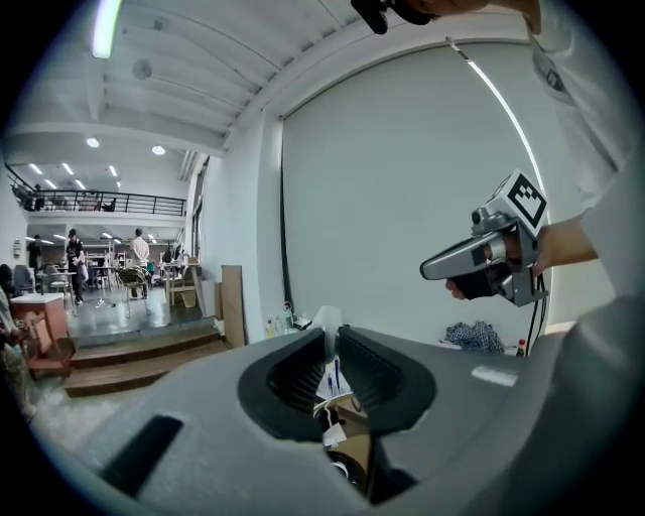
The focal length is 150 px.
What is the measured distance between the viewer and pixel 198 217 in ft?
13.21

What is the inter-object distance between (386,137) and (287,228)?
1017 mm

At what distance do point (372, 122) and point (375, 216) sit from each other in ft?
2.21

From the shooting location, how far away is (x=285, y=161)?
1.30 m

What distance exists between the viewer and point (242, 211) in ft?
4.25

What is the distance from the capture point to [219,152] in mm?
1693

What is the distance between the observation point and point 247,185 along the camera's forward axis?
1251 mm

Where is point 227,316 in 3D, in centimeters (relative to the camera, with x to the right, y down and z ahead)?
(-116.1, 71.7, 153.2)

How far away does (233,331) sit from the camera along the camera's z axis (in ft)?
4.71

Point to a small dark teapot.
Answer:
[348,471]

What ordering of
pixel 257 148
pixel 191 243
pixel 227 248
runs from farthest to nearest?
pixel 191 243 > pixel 227 248 > pixel 257 148

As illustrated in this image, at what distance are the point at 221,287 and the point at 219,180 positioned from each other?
1.55 m

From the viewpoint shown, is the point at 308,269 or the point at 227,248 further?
the point at 227,248

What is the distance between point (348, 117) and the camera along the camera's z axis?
907mm

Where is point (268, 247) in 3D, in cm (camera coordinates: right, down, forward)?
(-48.0, -7.2, 121.8)

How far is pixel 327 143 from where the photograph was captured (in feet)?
3.37

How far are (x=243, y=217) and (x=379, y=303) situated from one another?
52.35 inches

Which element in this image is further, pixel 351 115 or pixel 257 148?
pixel 257 148

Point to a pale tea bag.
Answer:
[325,317]
